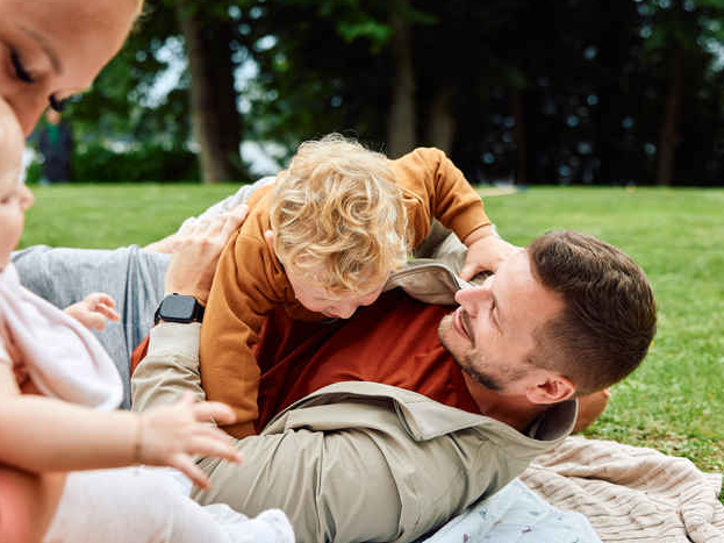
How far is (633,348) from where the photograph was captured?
2.34m

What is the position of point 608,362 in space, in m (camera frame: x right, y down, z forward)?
(0.72, 0.27, 2.35)

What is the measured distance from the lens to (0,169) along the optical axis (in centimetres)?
109

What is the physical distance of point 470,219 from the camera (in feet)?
9.85

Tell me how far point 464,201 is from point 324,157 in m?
0.71

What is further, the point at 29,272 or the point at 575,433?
the point at 575,433

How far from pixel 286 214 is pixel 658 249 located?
5.72m

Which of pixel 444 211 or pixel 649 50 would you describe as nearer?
pixel 444 211

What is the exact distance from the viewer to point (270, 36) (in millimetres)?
17836

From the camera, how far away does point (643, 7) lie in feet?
61.0

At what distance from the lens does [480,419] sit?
2.31 m

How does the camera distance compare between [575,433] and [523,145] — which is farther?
[523,145]

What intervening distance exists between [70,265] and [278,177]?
38.2 inches

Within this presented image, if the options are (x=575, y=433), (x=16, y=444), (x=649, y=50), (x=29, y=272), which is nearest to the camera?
(x=16, y=444)

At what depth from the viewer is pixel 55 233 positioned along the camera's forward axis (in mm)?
7598

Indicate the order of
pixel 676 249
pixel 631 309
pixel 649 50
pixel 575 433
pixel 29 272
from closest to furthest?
pixel 631 309, pixel 29 272, pixel 575 433, pixel 676 249, pixel 649 50

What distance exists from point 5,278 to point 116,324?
1.84m

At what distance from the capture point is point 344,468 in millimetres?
2183

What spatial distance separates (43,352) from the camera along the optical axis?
1.17m

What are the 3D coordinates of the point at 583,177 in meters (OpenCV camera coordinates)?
(6.07, -2.57, 21.76)

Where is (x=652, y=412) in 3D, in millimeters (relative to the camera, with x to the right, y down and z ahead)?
(1378, 666, 3782)

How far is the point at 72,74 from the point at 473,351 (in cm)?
158

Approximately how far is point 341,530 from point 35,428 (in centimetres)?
128
